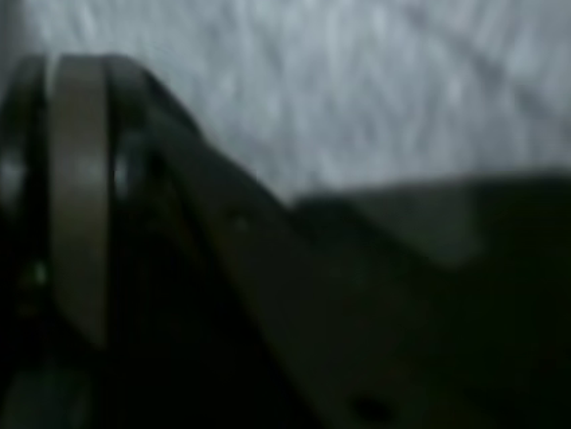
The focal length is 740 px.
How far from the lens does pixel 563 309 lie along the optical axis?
10.8cm

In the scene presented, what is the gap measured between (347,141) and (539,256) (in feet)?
0.091

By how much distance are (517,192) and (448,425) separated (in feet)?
0.160

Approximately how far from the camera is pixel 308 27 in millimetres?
101

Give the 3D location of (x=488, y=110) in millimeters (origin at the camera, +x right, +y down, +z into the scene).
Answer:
(24, -13, 102)

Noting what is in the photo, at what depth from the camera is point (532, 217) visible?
0.106 metres

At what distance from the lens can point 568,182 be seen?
10.4cm

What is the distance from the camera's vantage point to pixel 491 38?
3.93 inches

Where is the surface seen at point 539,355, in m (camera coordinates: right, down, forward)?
(0.031, 0.018, 0.109)

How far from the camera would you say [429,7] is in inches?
3.92

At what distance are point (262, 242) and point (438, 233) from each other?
3.6cm

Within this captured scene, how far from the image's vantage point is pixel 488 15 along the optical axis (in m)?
0.099

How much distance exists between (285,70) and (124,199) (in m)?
0.030

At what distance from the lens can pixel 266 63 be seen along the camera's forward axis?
0.341ft

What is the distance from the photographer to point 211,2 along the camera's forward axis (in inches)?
4.04

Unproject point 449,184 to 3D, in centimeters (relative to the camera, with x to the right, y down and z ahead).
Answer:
(2.0, -0.4, 10.6)
